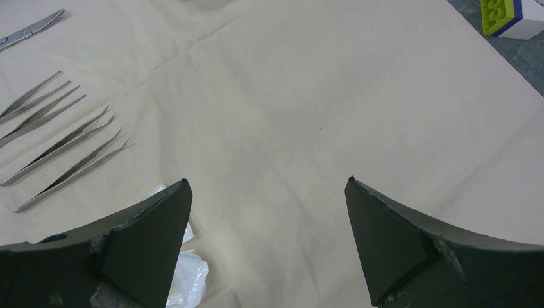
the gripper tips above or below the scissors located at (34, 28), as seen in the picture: below
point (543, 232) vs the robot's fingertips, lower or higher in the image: lower
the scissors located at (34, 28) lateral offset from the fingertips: 25.3cm to the left
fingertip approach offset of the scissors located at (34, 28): 21.2cm
